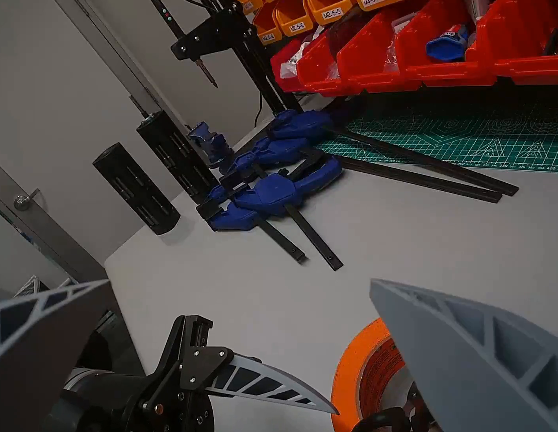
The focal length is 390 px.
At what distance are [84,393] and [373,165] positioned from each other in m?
0.440

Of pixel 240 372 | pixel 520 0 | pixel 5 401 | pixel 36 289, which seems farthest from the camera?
pixel 36 289

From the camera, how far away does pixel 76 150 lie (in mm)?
2069

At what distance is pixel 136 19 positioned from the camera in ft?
5.428

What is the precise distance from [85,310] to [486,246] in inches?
13.96

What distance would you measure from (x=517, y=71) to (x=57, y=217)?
7.607 ft

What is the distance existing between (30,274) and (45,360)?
8.168ft

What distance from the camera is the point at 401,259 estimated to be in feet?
1.309

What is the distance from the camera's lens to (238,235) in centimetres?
60.3

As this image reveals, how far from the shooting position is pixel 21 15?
69.68 inches

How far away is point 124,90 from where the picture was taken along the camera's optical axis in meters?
2.144

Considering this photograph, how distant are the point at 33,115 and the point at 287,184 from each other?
1.991 meters

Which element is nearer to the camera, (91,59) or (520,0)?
(520,0)

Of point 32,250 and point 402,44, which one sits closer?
point 402,44

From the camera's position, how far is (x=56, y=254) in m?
2.125

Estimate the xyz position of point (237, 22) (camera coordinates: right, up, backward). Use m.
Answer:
(-0.072, 0.350, -0.657)

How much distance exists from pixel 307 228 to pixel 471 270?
0.210 meters

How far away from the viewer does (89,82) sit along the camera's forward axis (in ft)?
6.665

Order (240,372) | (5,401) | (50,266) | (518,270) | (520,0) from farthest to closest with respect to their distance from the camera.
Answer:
1. (50,266)
2. (520,0)
3. (518,270)
4. (240,372)
5. (5,401)

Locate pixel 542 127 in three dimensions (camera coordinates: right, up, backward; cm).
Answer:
(30.0, 9.6, -41.7)

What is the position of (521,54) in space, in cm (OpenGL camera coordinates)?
(24.0, 15.4, -35.2)

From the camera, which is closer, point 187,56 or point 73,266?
point 187,56

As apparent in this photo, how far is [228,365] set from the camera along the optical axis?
8.67 inches
